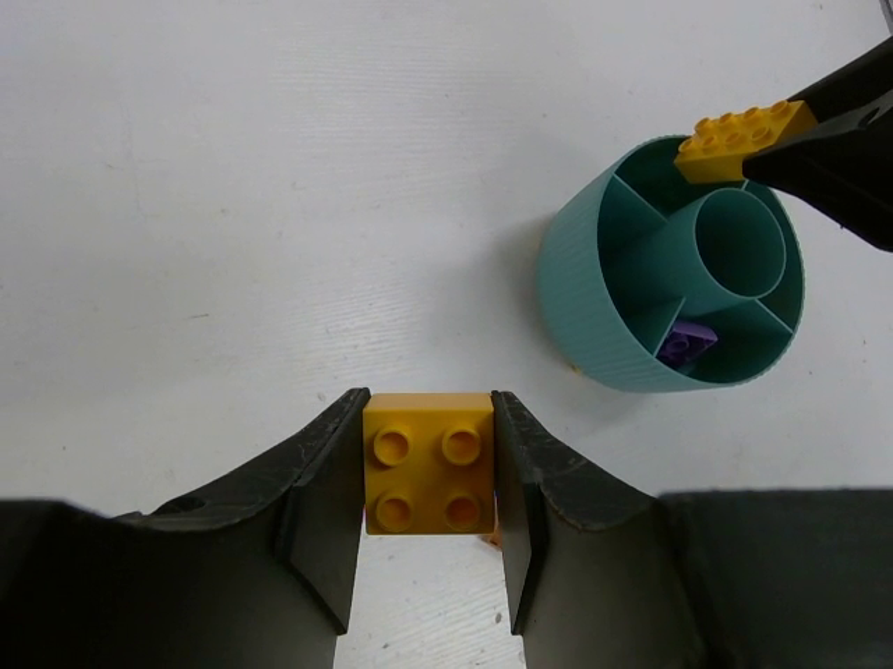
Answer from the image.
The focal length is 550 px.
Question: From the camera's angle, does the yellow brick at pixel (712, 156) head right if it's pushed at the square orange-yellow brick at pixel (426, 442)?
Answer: no

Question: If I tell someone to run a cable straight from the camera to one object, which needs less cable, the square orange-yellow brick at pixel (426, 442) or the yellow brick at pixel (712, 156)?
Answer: the square orange-yellow brick

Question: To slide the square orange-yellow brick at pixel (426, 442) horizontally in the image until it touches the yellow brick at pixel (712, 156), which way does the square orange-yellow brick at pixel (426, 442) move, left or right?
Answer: right

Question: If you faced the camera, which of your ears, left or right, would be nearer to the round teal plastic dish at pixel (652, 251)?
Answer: left

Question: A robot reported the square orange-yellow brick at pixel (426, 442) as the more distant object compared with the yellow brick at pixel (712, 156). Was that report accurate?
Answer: no

